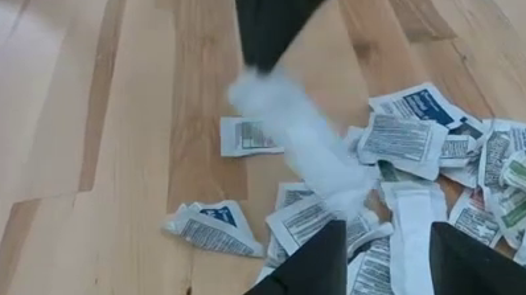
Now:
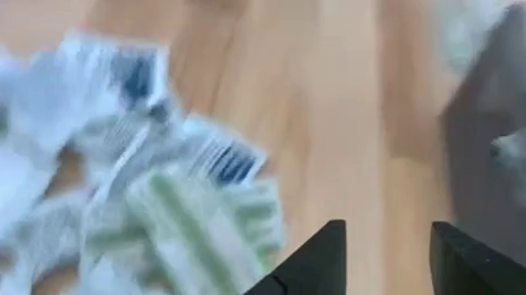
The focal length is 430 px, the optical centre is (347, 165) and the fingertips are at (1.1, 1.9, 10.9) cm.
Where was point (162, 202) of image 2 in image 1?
out of view
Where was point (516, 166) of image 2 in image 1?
out of view
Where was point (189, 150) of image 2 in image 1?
[510, 141]
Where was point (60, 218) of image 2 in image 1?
[467, 217]
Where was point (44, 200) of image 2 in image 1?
[450, 210]
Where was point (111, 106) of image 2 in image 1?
[441, 135]
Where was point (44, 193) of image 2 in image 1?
[447, 205]
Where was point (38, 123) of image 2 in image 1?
[414, 163]
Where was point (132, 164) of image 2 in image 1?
[489, 164]
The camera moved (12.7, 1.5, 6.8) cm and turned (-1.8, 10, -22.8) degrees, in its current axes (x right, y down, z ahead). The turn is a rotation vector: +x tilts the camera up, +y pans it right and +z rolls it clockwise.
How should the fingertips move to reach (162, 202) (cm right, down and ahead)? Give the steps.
Match in image 1: out of view, so can't triangulate
Depth ≈ 18.1 cm
Right of the camera = (x − centre x) × depth / focal length = (162 − 347) × 18.1 / 430 = -7.8 cm
Down from the camera = (y − centre y) × depth / focal length = (202 − 165) × 18.1 / 430 = 1.6 cm
From the fingertips = (right, down, depth) − fingertips = (-7.8, 1.6, 18.1) − (1.1, 1.9, 10.9) = (-8.9, -0.3, 7.2) cm
Between the fingers? no
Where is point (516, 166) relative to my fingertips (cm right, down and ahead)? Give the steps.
Match in image 1: out of view, so can't triangulate
Depth ≈ 27.6 cm
Right of the camera = (x − centre x) × depth / focal length = (516 − 347) × 27.6 / 430 = 10.8 cm
Down from the camera = (y − centre y) × depth / focal length = (166 − 165) × 27.6 / 430 = 0.1 cm
From the fingertips = (right, down, depth) − fingertips = (10.8, 0.1, 27.6) − (1.1, 1.9, 10.9) = (9.7, -1.8, 16.7) cm
Between the fingers? no
